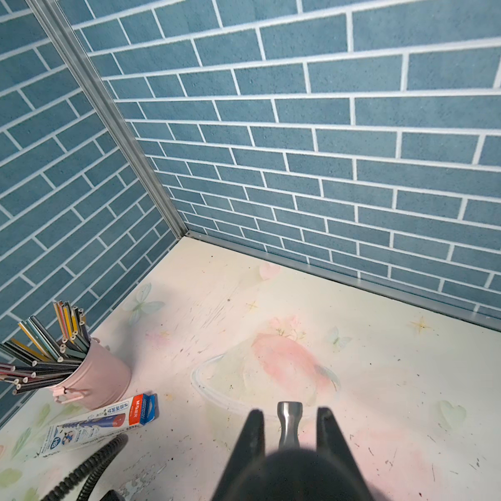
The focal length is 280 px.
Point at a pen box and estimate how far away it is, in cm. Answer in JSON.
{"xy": [72, 433], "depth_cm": 49.5}
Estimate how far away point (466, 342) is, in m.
0.468
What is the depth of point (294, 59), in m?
0.371
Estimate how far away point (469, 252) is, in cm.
43.6
